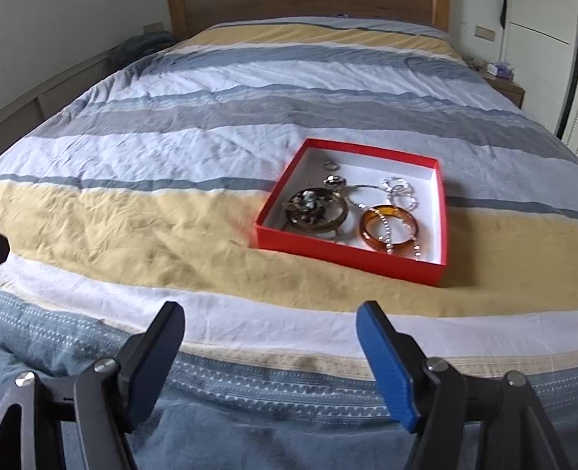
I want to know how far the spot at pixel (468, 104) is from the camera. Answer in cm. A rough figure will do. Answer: 68cm
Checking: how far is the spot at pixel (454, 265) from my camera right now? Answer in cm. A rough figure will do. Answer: 30cm
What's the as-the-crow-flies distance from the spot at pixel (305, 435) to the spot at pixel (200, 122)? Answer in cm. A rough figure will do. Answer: 59cm
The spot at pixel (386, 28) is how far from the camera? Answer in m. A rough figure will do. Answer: 1.27m
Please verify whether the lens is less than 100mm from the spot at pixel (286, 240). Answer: no
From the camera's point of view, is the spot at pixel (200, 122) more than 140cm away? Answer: no
